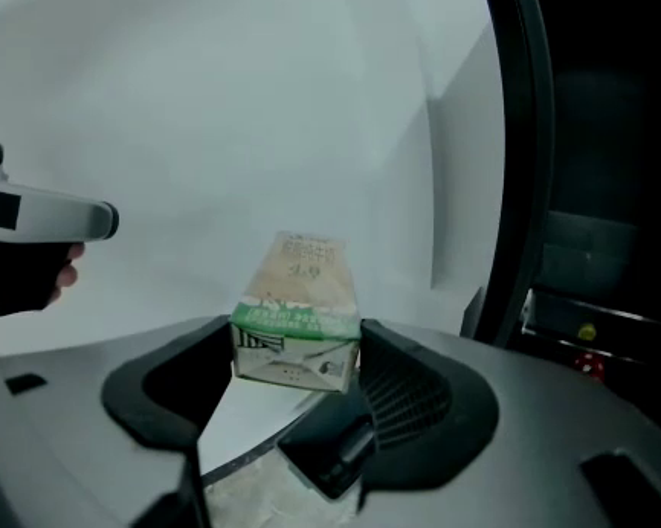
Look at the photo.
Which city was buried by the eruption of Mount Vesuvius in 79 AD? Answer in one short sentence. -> The Roman city of Pompeii was buried by that eruption.
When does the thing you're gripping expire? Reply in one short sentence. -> I can't tell its expiry date from this view.
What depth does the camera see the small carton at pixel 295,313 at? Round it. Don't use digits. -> Nine centimetres
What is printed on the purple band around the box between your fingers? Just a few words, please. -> The band is green, not purple.
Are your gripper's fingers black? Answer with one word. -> Yes
